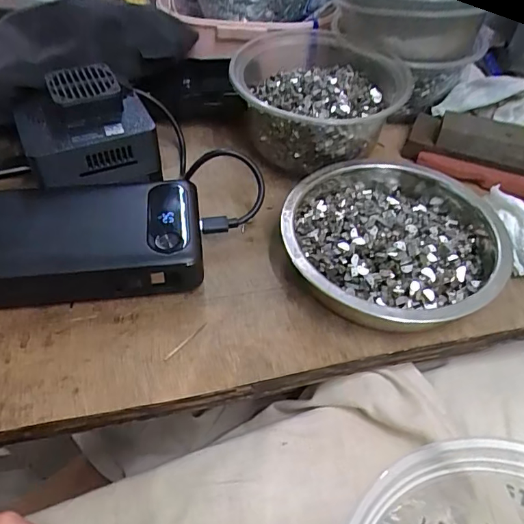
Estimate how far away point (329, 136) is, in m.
0.306
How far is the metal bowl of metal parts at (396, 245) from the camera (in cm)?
27.4
